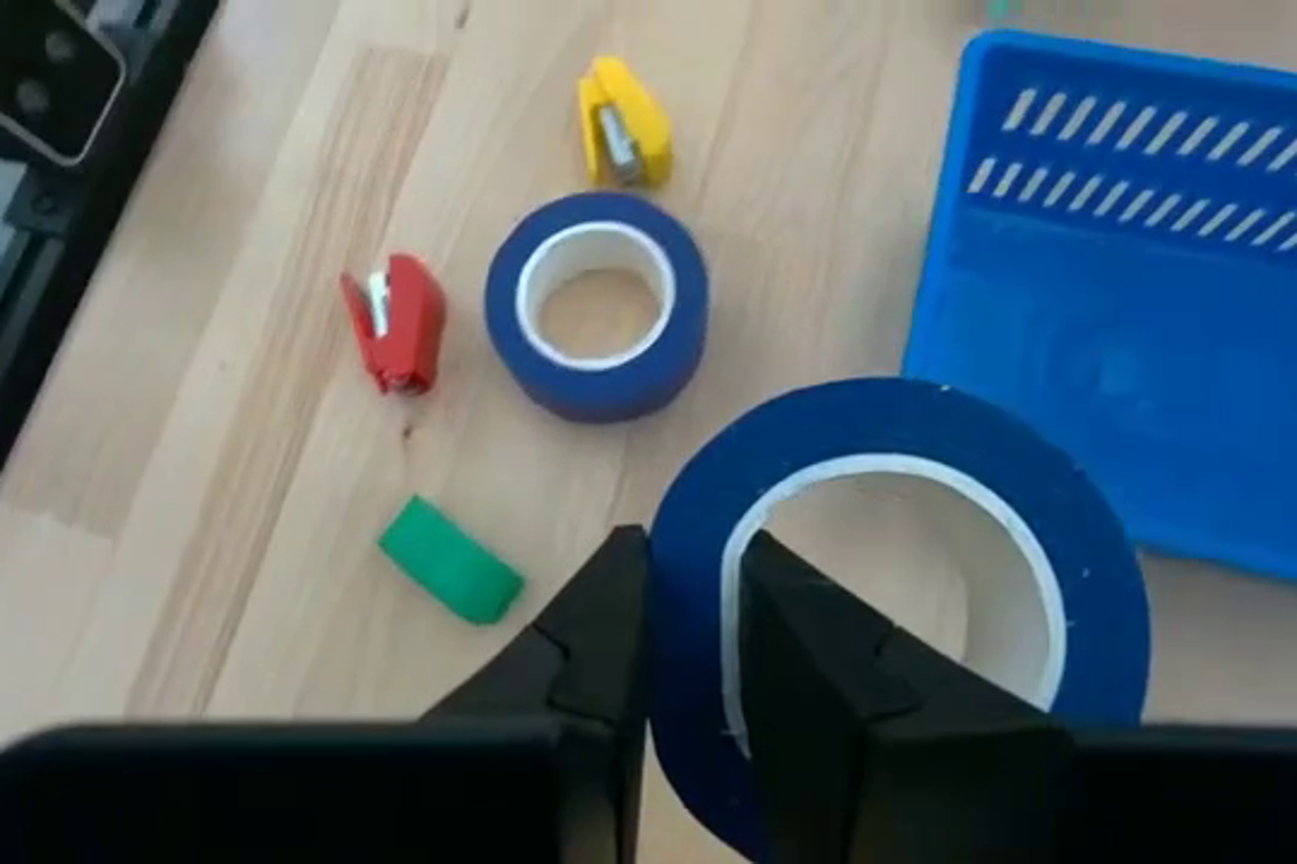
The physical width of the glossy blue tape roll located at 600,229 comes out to 59 millimeters.
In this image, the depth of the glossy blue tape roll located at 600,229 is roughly 216 millimeters.
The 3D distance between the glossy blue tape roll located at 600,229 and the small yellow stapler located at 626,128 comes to 39 millimeters.
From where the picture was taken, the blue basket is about 221 millimeters away.
